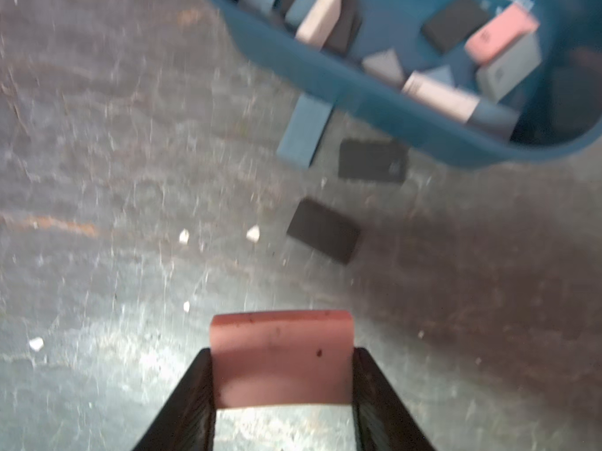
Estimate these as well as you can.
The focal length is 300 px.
To fit around the dark eraser @ x=329, y=232, the fingers should spread 27 mm.
In this photo, of the pale pink eraser @ x=279, y=354 and the dark eraser @ x=329, y=232, the one closer to the camera is the pale pink eraser.
A straight line from the dark eraser @ x=329, y=232 to the blue eraser @ x=297, y=147 would be 59 mm long.
The object referred to as the pale pink eraser @ x=279, y=354 is roughly 42 mm long.
The true length of the dark eraser @ x=329, y=232, not its pixel size, is 44 mm.
From where the picture was taken, the blue eraser @ x=297, y=147 is about 206 mm away.
